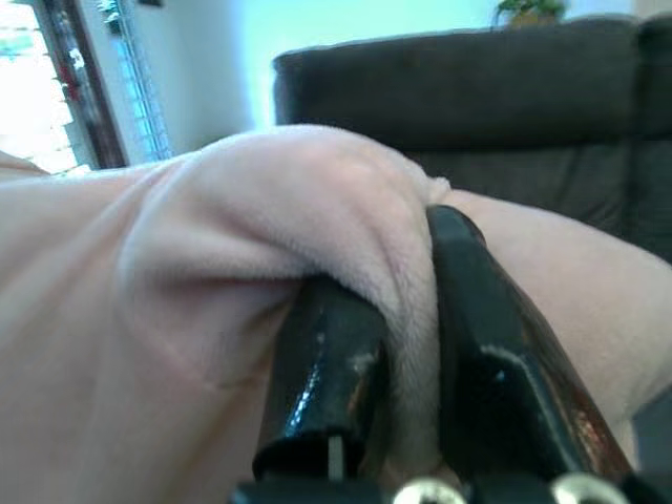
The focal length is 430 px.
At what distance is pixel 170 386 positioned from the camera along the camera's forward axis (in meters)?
0.07

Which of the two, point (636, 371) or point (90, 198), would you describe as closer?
point (636, 371)

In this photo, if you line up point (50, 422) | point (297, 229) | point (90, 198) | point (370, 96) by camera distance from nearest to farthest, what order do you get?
1. point (297, 229)
2. point (50, 422)
3. point (90, 198)
4. point (370, 96)

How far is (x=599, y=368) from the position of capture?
2.80 inches

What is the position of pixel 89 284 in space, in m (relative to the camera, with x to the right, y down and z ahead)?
(-0.054, 0.010, 0.094)

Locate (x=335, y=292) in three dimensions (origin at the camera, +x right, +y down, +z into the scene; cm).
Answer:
(0.0, 0.8, 6.3)

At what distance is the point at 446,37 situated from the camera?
2.732 ft

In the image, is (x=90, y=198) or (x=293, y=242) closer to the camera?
(x=293, y=242)

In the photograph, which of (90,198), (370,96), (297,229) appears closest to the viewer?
(297,229)

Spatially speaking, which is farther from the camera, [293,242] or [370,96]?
[370,96]

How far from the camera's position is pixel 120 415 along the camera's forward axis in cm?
7.7

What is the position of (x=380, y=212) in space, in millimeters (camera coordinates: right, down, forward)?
(7, -4, 65)

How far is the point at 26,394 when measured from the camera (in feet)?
0.29

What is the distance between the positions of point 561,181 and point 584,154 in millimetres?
69

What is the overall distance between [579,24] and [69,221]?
97.9 centimetres

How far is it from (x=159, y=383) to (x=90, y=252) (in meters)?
0.04

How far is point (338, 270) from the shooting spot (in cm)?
6.2

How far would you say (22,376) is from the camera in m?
0.09

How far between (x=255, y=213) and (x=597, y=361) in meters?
0.06

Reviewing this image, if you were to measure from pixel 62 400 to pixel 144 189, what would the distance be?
5.0 cm

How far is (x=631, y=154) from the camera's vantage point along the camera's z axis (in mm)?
817

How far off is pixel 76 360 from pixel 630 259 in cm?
11.4

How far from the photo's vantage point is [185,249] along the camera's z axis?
0.231 feet
